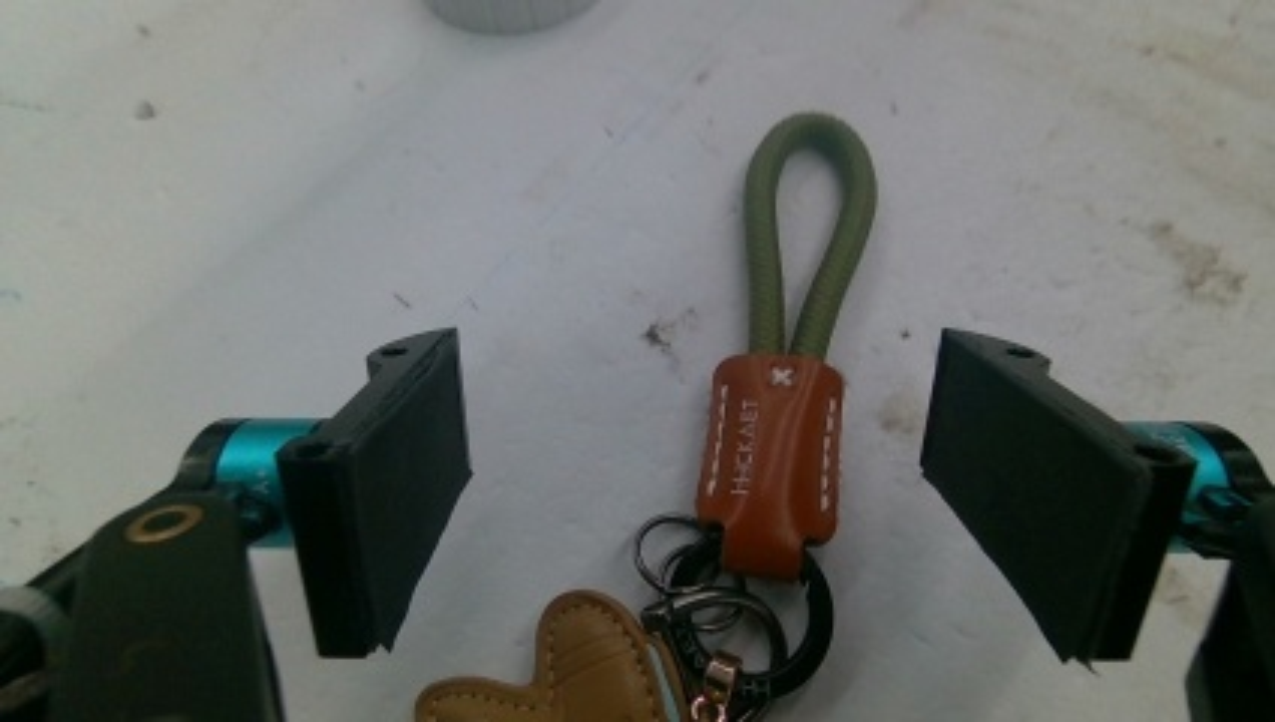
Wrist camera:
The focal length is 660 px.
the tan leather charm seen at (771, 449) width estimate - 0.9 in.
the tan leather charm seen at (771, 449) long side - 1.5 in.
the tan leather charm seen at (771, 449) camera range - 4.5 in.
